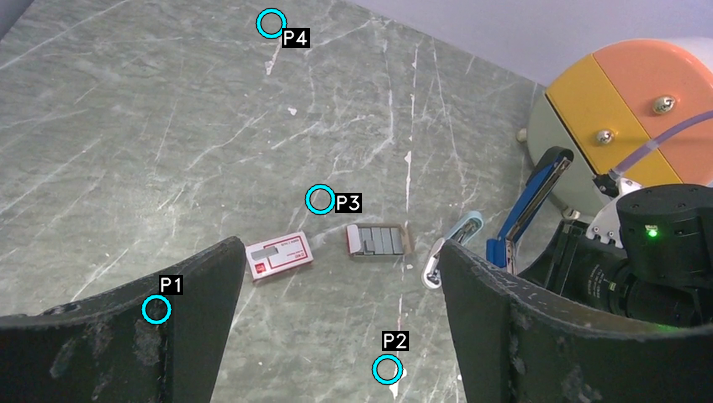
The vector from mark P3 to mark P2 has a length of twenty-one centimetres.
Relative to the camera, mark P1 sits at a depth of eight centimetres.
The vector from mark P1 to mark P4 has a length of fifty-five centimetres.
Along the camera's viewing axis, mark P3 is forty-six centimetres out.
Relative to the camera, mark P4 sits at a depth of fifty-five centimetres.
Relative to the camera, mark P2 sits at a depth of forty centimetres.
